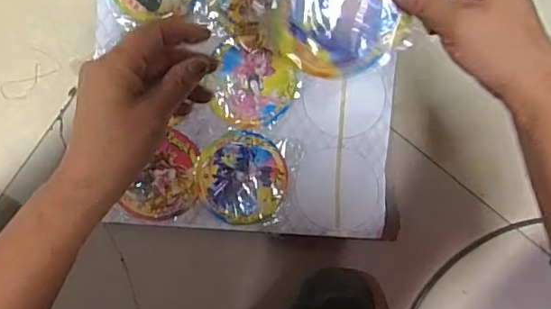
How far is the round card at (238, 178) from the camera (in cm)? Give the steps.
Edge pixels: (243, 130), (243, 226)
True span ≈ 10.1 cm
Span in the image = 226 - 130 = 96 px
Focal length ≈ 510 px
Depth = focal length · true span / span in the image = 510 · 10.1 / 96 = 53.7 cm
